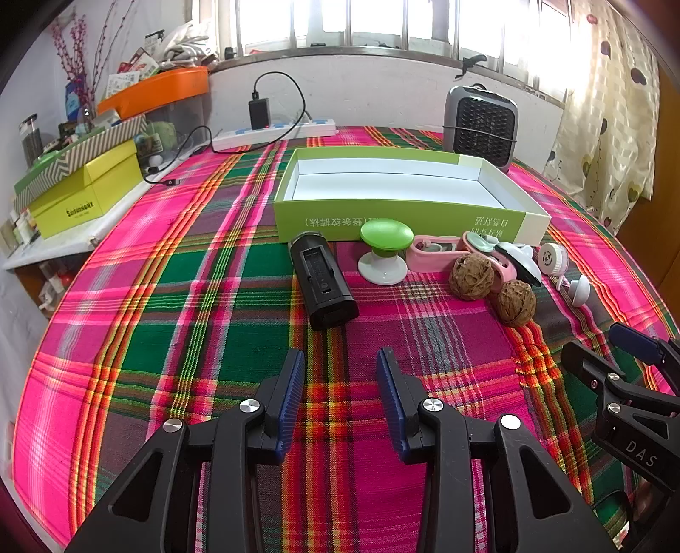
(1) how far past the black case located at x=323, y=283 is the empty green box located at x=399, y=210, depth-wise
[A] 6.0 cm [B] 3.6 cm [C] 2.2 cm [D] 1.3 cm
Solution: [B] 3.6 cm
(2) how far past the spot at x=520, y=400 is the spot at x=511, y=248, depth-wise
[A] 7.2 cm [B] 3.1 cm [C] 4.7 cm
Solution: [C] 4.7 cm
(3) how far past the spot at x=396, y=431 is the spot at x=272, y=287, depth-wise
[A] 4.1 cm [B] 8.9 cm
Solution: [B] 8.9 cm
(4) how far past the spot at x=539, y=429 is the spot at x=561, y=287, depth-wise
[A] 10.8 cm [B] 7.1 cm
Solution: [B] 7.1 cm
